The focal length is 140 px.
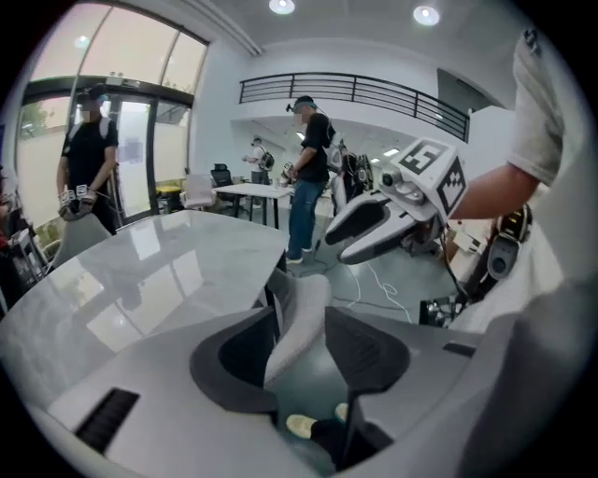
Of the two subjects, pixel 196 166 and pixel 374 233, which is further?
pixel 196 166

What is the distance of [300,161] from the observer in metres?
1.09

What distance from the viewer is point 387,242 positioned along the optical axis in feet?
0.50

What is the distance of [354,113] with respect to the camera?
2.35 metres

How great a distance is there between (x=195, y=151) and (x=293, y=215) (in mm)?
3172

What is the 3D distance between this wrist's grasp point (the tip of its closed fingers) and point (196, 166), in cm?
398.9

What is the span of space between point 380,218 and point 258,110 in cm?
434.2

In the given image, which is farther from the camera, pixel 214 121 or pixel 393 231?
pixel 214 121

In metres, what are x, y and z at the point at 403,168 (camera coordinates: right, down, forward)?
(0.142, -0.096, 0.155)

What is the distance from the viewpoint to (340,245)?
2.17m

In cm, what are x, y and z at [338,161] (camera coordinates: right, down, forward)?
(33.2, -64.5, 107.0)

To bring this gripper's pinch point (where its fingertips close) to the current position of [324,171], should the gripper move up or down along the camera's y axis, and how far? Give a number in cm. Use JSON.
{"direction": "up", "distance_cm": 64.9}

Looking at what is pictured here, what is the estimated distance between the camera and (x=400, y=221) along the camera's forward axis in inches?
5.82

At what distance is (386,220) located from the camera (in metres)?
0.16

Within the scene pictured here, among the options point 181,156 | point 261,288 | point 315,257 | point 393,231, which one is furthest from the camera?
point 181,156

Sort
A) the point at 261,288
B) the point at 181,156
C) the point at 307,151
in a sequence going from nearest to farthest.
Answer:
the point at 261,288, the point at 307,151, the point at 181,156

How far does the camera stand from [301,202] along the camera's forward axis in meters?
1.29

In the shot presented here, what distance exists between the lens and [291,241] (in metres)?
1.51

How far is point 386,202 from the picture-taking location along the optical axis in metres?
0.18

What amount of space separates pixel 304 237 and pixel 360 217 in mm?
1249

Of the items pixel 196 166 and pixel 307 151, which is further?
pixel 196 166

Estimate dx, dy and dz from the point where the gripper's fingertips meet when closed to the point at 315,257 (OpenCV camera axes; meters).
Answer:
(0.203, 0.182, 1.679)

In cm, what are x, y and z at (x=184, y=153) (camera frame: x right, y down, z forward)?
(-271.9, -203.8, 250.2)

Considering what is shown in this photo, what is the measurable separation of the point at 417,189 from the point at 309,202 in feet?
3.87

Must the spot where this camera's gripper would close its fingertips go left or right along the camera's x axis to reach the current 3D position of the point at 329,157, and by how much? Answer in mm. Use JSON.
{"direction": "right", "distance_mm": 247}

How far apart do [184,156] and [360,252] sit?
164.42 inches

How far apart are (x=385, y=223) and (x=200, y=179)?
3.09m
